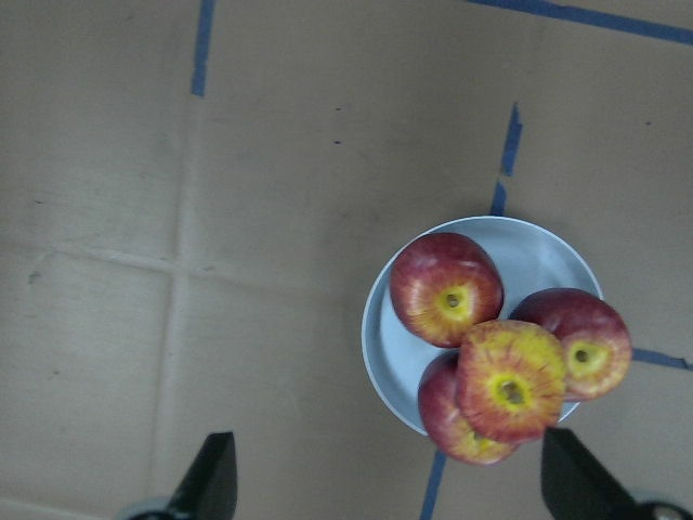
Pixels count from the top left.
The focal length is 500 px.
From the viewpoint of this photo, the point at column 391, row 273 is 0.345 m away.
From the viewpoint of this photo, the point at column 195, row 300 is 0.403 m away.
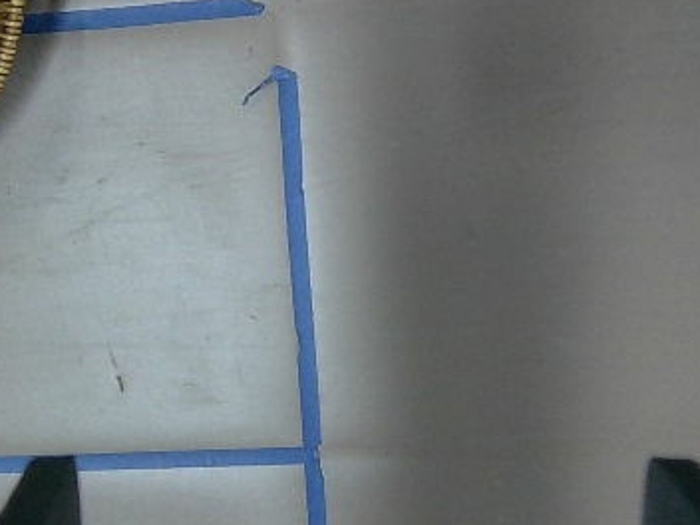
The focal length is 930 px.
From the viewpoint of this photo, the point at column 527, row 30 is 0.447 m away.
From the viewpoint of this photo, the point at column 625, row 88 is 0.455 m away.
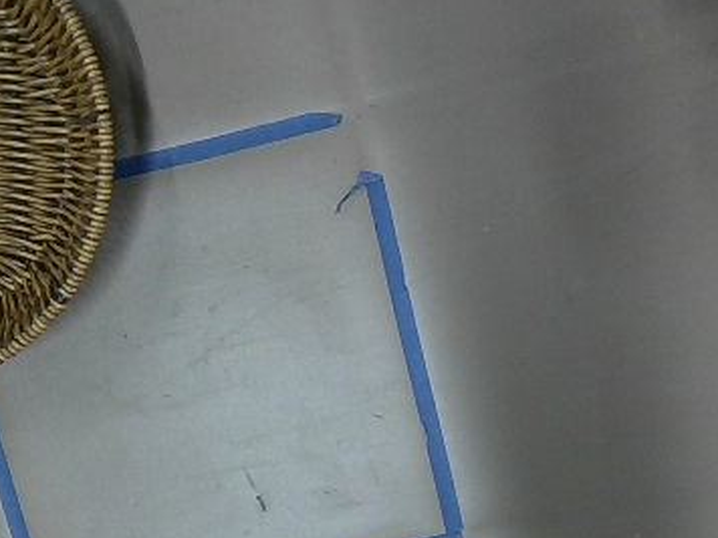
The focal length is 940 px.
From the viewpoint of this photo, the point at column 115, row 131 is 0.497 m away.
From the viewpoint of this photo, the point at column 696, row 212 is 0.479 m away.
